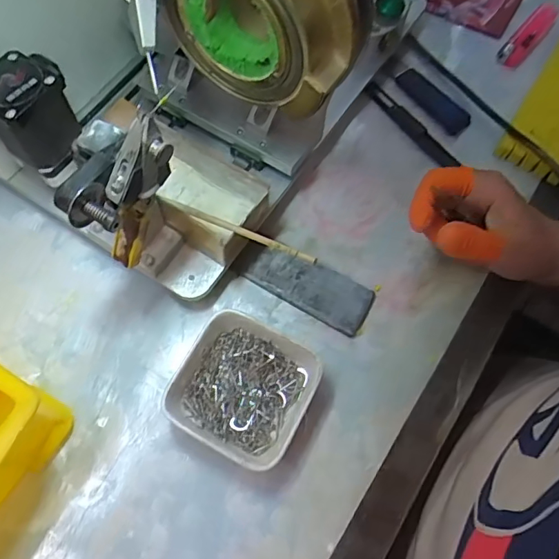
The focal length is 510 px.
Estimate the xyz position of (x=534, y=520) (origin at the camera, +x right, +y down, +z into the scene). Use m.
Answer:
(0.112, 0.106, 0.226)

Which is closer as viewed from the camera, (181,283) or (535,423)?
(535,423)

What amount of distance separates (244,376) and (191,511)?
87mm

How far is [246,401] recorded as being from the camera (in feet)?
1.059

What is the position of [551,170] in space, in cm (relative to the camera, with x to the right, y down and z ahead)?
(20.8, -8.4, 39.5)

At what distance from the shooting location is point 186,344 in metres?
0.351

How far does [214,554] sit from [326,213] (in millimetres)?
242

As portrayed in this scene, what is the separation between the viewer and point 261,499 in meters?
0.312

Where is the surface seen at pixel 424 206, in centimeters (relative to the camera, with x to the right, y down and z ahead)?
(8.9, -4.5, 31.5)

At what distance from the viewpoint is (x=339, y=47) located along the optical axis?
0.849 ft

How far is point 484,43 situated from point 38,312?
429 mm

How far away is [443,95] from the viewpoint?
423 mm

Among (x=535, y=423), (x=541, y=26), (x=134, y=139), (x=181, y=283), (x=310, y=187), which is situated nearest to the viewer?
(x=134, y=139)

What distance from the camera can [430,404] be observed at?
13.28 inches

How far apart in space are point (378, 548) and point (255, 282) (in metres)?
0.186

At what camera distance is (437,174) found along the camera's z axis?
314 millimetres

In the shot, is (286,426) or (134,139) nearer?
(134,139)

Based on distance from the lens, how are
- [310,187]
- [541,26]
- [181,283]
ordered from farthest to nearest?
[541,26], [310,187], [181,283]

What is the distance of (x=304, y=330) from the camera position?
0.354 m

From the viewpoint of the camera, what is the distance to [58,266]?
36.5cm

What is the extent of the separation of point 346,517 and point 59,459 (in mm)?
181

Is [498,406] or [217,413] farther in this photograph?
[498,406]

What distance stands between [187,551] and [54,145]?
274 mm
